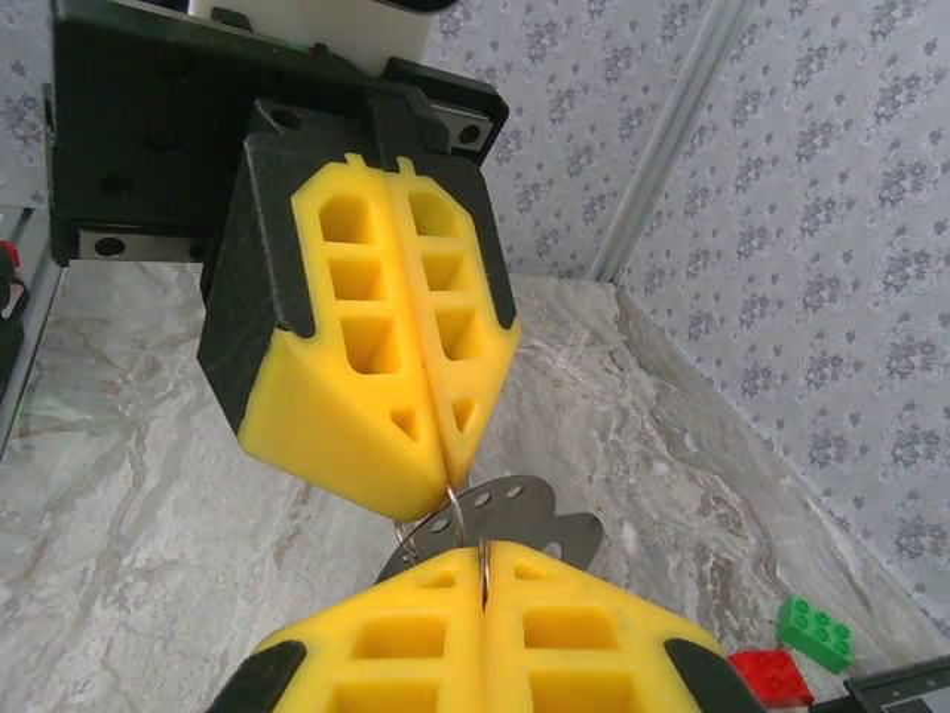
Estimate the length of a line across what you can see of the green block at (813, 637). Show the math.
Actual size ≈ 3.6 cm
Opposite edges: (804, 653), (827, 615)
Size in pixels = √((827 − 804)² + (653 − 615)²) = 44 px
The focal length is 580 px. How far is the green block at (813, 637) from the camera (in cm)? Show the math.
Distance = focal length × actual size ÷ size in pixels = 580 × 3.6 ÷ 44 = 47.5 cm
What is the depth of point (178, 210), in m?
0.126
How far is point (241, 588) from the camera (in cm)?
36.0
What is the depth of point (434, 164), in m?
0.124
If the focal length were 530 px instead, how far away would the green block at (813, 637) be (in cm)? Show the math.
Distance = focal length × actual size ÷ size in pixels = 530 × 3.6 ÷ 44 = 43.4 cm
